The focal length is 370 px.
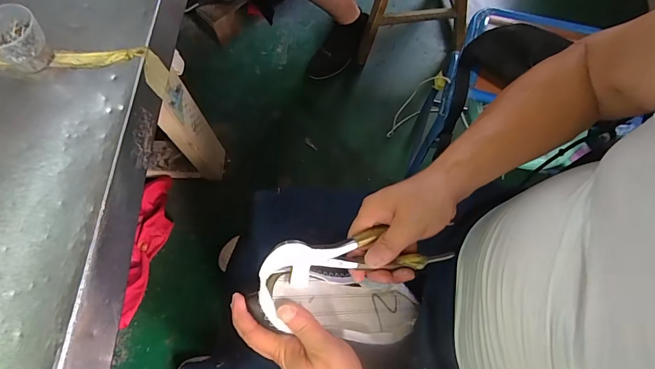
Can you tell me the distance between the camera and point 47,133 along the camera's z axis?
1.326ft

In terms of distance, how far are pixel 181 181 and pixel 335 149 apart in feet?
1.529

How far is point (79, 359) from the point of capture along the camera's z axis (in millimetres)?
333

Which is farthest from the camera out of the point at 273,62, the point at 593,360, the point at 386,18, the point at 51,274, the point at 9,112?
the point at 273,62

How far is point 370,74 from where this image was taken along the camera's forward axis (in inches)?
49.29

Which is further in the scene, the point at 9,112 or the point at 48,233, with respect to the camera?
the point at 9,112

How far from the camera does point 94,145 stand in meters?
0.398

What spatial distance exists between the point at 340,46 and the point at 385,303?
980 mm

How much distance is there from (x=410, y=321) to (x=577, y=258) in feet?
0.690

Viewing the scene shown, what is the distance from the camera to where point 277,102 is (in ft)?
3.958

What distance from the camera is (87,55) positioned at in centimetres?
43.7

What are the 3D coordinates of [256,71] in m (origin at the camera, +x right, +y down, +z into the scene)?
(-0.244, -0.384, 1.268)

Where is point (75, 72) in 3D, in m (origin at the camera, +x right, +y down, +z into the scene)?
(-0.294, -0.130, 0.433)

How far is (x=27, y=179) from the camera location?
38.6 cm

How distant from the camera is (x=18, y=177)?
1.269 ft

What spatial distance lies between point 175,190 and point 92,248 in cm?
73.7

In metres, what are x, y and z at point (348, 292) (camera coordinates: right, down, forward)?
(0.023, 0.117, 0.401)

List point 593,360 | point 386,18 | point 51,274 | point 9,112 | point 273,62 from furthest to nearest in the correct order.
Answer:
point 273,62 → point 386,18 → point 9,112 → point 51,274 → point 593,360

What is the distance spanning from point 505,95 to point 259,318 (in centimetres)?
34.3

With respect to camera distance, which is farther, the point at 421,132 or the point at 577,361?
the point at 421,132

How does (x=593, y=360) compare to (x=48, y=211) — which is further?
(x=48, y=211)

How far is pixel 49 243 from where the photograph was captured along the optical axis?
365mm

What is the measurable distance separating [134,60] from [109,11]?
0.094 metres
